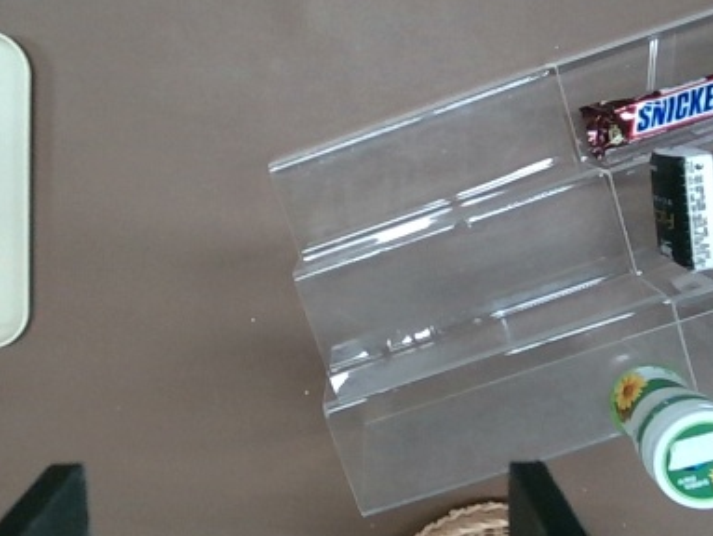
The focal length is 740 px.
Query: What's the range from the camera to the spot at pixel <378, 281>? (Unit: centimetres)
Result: 58.6 cm
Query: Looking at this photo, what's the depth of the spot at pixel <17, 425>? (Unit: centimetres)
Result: 63.4 cm
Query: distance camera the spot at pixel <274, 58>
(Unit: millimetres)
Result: 557 mm
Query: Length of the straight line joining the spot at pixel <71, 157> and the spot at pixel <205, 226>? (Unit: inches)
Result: 4.7 in
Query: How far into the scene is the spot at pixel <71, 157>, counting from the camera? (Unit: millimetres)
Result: 582 mm
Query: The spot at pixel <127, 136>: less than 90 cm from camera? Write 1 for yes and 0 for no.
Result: 1
